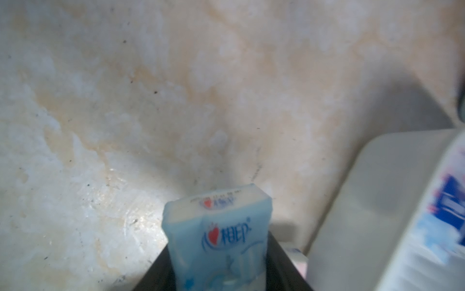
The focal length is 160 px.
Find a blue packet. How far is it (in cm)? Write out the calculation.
Pixel: (215, 224)
Endpoints: (167, 237), (267, 237)
Apparent size = 267 - 167 = 100 px
Physical size ~ 4.2 cm
Depth = focal length * physical size / apparent size = 160 * 4.2 / 100 = 6.7 cm
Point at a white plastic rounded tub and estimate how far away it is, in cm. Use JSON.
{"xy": [390, 241], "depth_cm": 10.6}
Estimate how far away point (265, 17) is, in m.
0.14
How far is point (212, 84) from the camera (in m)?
0.13
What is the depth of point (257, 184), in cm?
14.8
